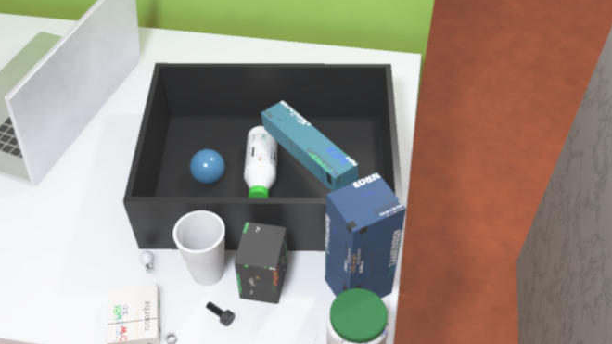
[request] please estimate depth for the laptop seen at column 47, row 93
Answer in mm. Use a full sentence.
[reply] The laptop seen at column 47, row 93 has a depth from the camera of 1091 mm.
[request] Compare the spot at column 483, row 243 with the jar seen at column 356, row 337: which one is closer to the camera? Use a full sentence.
[reply] Depth-wise, of the spot at column 483, row 243 and the jar seen at column 356, row 337, the nearer is the jar seen at column 356, row 337.
[request] Let me know the depth of the spot at column 435, row 336. Answer in mm. Use a full sentence.
[reply] The scene depth at the spot at column 435, row 336 is 1727 mm.
[request] Estimate how far from the lens the box seen at column 363, row 236 is. Answer in mm. Use a full sentence.
[reply] The scene depth at the box seen at column 363, row 236 is 874 mm.
